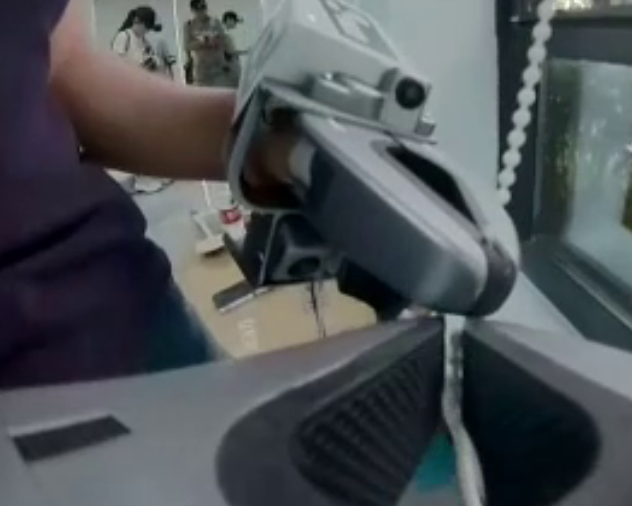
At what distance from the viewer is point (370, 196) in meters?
0.117

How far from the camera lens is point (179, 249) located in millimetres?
1136

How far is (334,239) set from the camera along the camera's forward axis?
137 mm

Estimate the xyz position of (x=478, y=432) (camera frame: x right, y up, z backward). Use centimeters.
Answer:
(4.2, -5.4, -9.8)

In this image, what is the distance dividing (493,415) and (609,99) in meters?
0.916

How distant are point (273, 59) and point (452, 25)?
2.295 feet

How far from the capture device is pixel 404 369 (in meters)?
0.096

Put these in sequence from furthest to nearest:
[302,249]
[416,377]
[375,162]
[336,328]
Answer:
[336,328] → [302,249] → [375,162] → [416,377]

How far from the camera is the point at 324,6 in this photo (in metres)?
0.165

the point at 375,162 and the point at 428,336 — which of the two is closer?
the point at 428,336

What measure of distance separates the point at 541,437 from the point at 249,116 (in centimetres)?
15.9

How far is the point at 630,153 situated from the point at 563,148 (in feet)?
0.639

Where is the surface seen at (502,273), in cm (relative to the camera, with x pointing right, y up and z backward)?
(5.3, -0.8, -9.9)

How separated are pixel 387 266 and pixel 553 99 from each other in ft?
2.923

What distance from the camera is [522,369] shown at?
0.248ft

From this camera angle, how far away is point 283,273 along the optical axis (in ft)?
0.666

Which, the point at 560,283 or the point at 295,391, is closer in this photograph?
the point at 295,391

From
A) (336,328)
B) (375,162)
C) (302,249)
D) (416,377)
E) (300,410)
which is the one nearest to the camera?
(300,410)

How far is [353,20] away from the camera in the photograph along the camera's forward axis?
0.179 m

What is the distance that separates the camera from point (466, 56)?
677 millimetres

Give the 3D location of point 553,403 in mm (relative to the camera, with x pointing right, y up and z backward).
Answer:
(45, -34, -65)

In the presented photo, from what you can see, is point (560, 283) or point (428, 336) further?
point (560, 283)

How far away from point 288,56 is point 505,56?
0.749 meters
